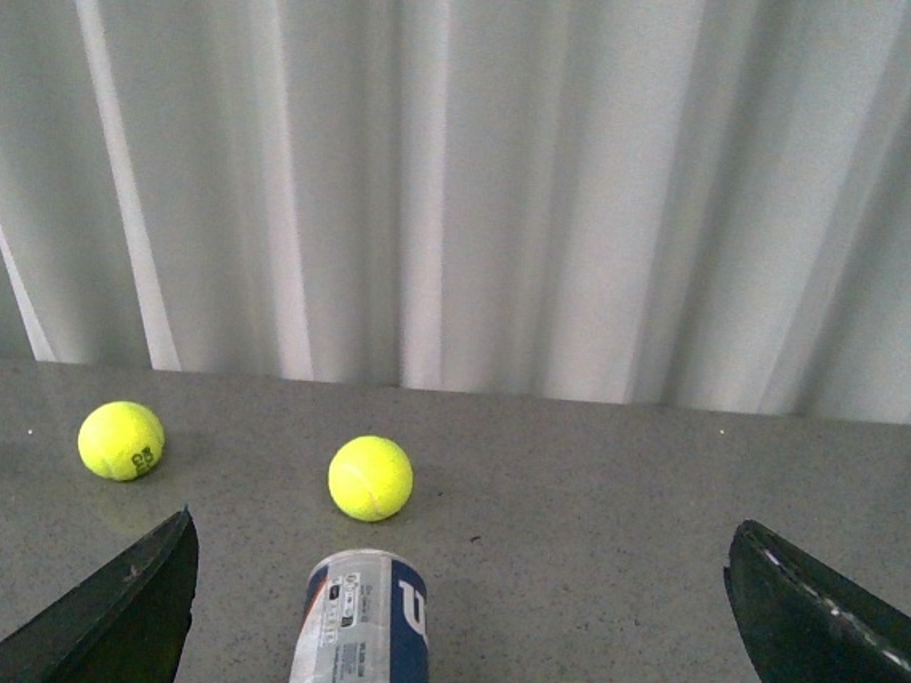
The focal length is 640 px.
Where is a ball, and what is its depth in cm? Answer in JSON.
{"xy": [369, 471], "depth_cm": 50.3}
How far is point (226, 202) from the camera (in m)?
0.66
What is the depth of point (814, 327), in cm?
64.4
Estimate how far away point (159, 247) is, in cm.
65.5
